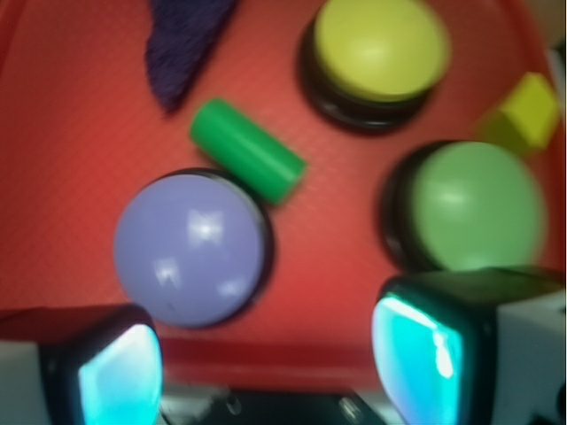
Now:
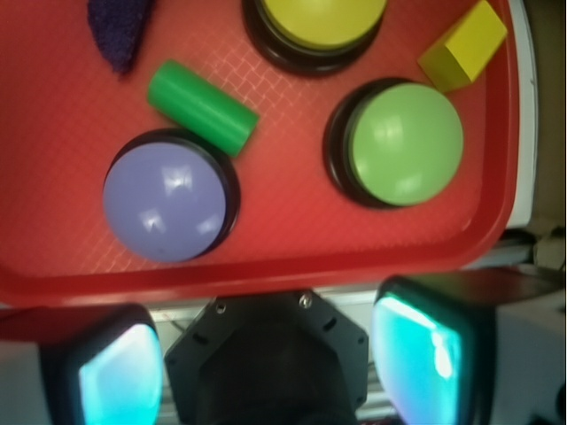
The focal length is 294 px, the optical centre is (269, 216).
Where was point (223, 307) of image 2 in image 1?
[237, 406]
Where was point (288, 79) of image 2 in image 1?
[339, 135]
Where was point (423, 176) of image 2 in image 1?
[503, 246]
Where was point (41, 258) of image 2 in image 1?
[28, 301]
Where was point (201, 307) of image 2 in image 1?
[208, 401]
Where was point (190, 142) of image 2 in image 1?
[227, 182]
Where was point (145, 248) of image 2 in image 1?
[150, 301]
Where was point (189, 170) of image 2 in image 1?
[221, 210]
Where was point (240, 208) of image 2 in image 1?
[272, 272]
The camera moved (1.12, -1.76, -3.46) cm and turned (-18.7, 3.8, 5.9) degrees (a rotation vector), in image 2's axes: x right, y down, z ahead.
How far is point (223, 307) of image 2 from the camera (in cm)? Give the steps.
Match in image 1: (237, 406)
Lens distortion: too large to triangulate
Depth by eye ≈ 20.3 cm
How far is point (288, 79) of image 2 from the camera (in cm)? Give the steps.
Match in image 1: (339, 135)
Lens distortion: small
Corrected for the turn = (339, 135) rotated by (18.7, -3.8, -5.9) degrees = (313, 12)
Disparity in y = 12 - 79 = -67 px
Pixels from centre = 12 - 216 = -204 px
Depth = (focal length × move down - pixels from centre × move ahead) / disparity = (294 × (-1.76) - (-204) × (-3.46)) / (-67) = (-517.44 - 705.84) / (-67) = -1223.28 / (-67) = 18.3 cm
